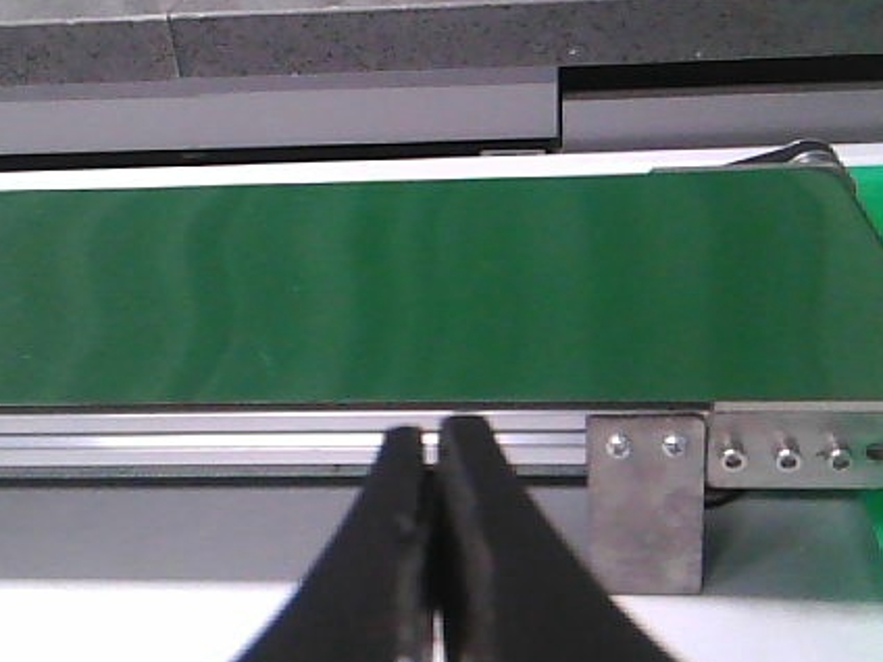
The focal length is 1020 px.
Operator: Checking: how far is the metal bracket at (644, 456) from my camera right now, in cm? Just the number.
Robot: 29.0
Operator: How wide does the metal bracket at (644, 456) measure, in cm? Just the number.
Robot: 3.2
